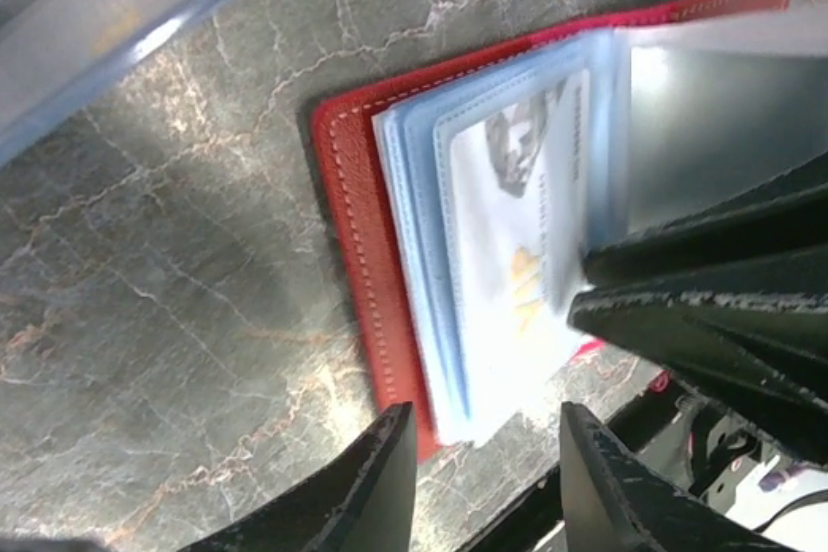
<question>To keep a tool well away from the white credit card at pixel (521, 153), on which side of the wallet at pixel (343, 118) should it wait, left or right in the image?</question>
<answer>left</answer>
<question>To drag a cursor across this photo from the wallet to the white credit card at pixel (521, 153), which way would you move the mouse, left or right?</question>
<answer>right</answer>
